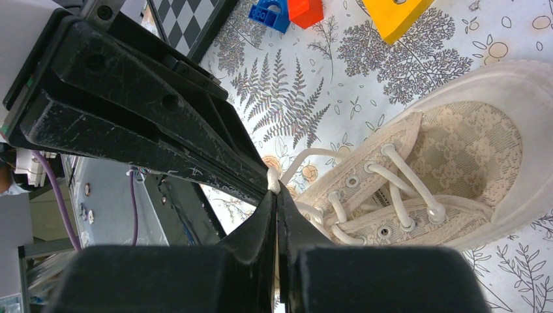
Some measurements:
Give the along-axis distance from the fingertip plane to the yellow block. Answer in millimetres. Just the number. -> 145
How far does the TCP still need to travel forward to reach the level of the shoe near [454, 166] (millimetres)? Just the number. -> 28
Which way is the yellow block from the fingertips, left or right, and how far (millimetres)? Just the number. Use signs: + is right. -> 91
Left or right of the gripper: the shoe? -> right
